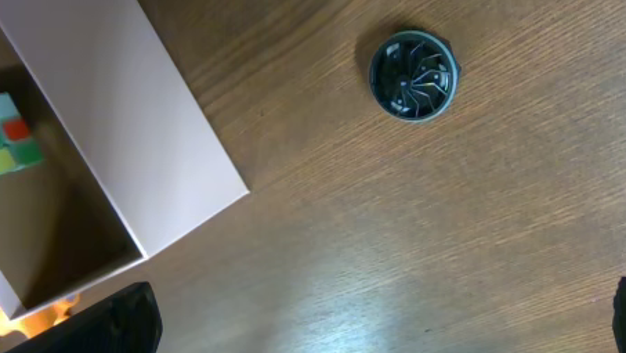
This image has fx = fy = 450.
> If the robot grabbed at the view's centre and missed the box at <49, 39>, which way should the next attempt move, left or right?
left
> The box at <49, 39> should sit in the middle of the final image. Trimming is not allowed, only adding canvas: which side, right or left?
left
